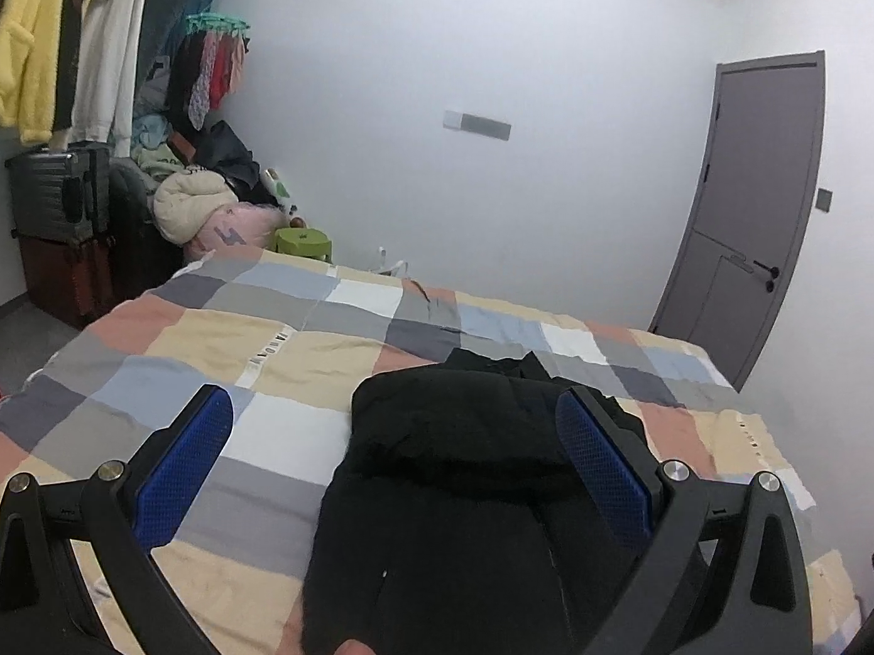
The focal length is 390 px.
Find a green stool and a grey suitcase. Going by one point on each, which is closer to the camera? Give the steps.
Green stool: at (306, 242), depth ≈ 184.8 cm
Grey suitcase: at (79, 191), depth ≈ 120.6 cm
Comparison: 120.6 < 184.8
Answer: grey suitcase
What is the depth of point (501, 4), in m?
1.602
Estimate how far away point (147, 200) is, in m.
1.588
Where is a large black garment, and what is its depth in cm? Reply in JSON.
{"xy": [463, 546], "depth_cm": 37.7}
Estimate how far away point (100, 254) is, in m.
1.432
